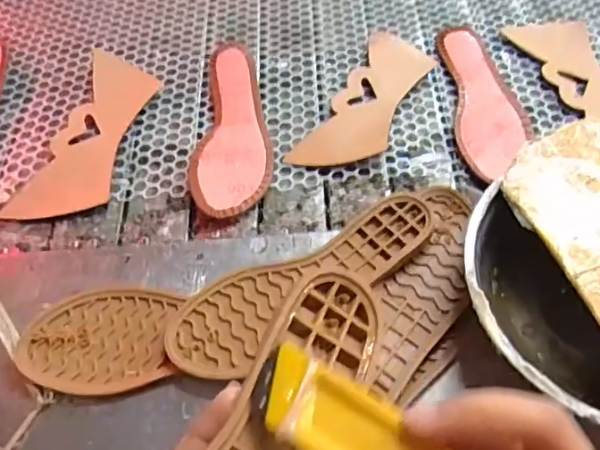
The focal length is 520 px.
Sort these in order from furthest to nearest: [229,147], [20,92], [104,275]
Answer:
[20,92] > [229,147] > [104,275]

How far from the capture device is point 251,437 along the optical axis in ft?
0.73

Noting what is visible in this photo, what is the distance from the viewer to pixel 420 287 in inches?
16.40

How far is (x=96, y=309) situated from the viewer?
1.428ft

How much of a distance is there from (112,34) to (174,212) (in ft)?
0.90

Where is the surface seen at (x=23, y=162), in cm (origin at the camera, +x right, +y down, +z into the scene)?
(-28.1, -6.4, 55.2)

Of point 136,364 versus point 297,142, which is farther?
point 297,142

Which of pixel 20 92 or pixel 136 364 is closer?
pixel 136 364

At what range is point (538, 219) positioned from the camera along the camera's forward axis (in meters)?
0.38

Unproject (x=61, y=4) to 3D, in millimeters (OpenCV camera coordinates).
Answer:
(-302, -281, 684)

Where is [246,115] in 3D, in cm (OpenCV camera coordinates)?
(-5.6, -11.7, 56.3)

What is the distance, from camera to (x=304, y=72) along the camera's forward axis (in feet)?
1.99

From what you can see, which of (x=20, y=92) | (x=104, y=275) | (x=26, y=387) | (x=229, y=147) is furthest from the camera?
(x=20, y=92)

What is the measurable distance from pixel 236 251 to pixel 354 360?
22.2cm

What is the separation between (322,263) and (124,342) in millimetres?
168

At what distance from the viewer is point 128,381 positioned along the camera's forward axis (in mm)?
402

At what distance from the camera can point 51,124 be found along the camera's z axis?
580 millimetres

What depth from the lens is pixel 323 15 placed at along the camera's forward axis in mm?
655

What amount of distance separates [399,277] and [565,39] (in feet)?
1.29

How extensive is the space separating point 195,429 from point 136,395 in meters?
0.19

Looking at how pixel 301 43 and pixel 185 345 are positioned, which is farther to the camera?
pixel 301 43

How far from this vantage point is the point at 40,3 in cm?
68.5

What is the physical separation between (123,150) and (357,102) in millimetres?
252
